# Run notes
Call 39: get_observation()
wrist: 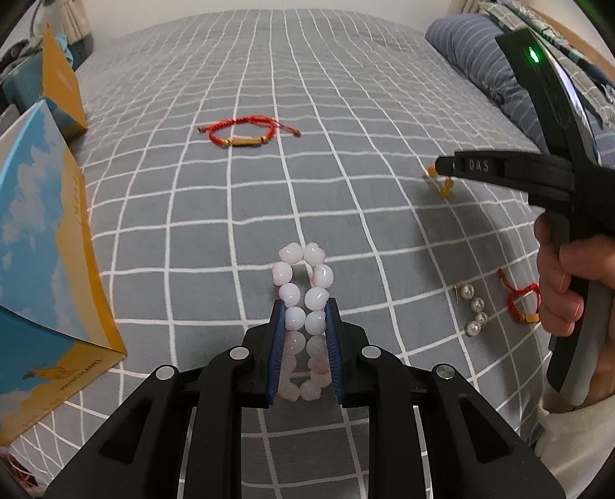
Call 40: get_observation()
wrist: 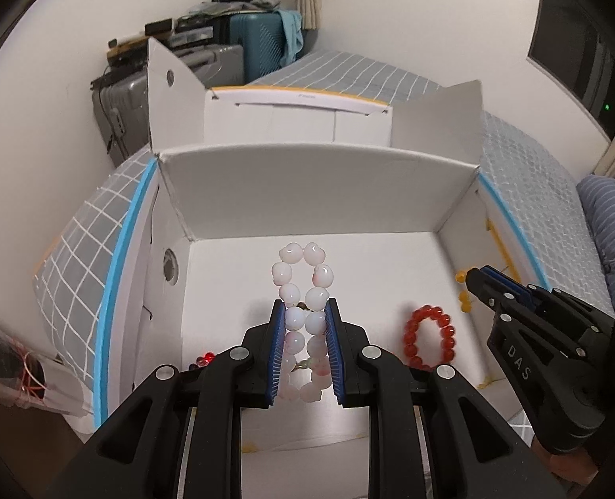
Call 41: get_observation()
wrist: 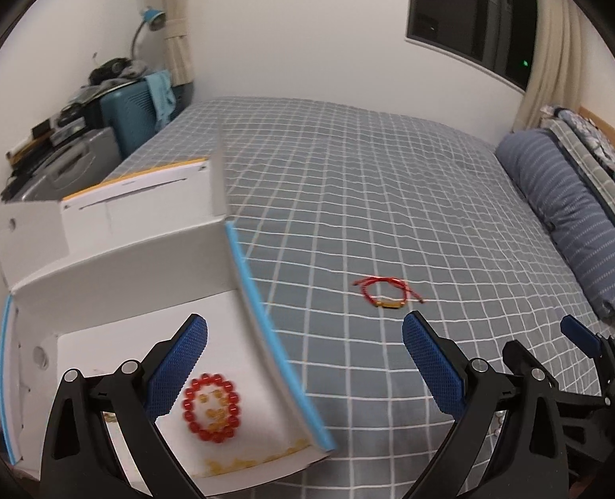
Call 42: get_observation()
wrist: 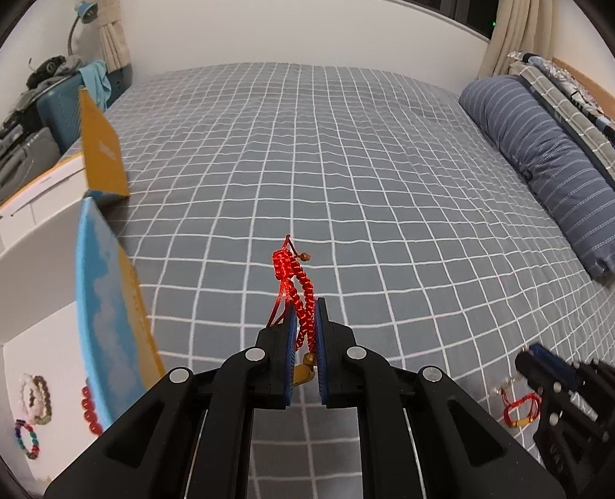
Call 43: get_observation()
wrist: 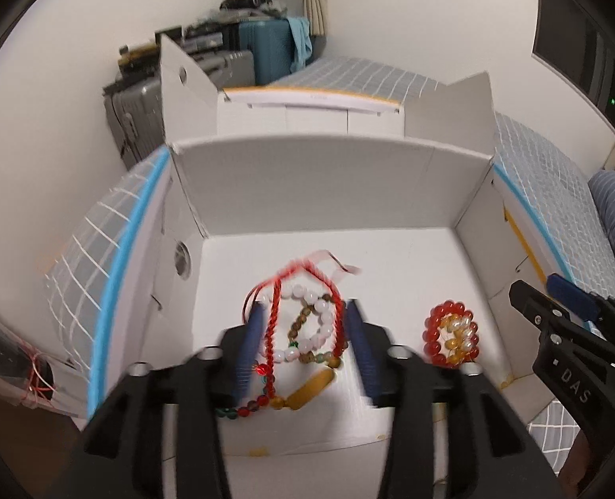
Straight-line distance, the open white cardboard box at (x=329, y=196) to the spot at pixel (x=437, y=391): 0.20m.
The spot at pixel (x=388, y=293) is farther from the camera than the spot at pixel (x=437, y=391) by 0.17m.
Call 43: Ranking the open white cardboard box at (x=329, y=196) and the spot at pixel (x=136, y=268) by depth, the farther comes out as the open white cardboard box at (x=329, y=196).
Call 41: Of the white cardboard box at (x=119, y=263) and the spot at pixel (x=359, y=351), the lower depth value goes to the white cardboard box at (x=119, y=263).
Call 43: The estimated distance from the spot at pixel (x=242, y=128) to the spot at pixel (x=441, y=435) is 0.48m.
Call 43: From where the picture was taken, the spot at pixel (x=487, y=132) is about 0.21m away.
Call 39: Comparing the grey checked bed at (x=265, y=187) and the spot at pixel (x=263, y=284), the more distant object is the grey checked bed at (x=265, y=187).
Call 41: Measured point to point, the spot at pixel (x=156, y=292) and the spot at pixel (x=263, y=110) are 0.85m apart.
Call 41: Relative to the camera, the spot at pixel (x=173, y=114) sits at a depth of 0.84m.
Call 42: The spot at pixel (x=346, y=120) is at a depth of 0.56m.
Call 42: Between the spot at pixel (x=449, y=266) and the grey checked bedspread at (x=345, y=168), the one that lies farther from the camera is the grey checked bedspread at (x=345, y=168).
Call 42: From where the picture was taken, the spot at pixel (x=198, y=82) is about 0.66m away.
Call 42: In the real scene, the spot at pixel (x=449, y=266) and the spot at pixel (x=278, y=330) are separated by 0.28m, point to point.
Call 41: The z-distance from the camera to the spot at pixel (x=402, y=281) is 0.35m.
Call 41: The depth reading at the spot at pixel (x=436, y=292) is 0.34m.
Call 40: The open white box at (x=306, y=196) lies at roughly 0.23m from the camera.
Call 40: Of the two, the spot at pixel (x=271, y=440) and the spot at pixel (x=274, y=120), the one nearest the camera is the spot at pixel (x=271, y=440).
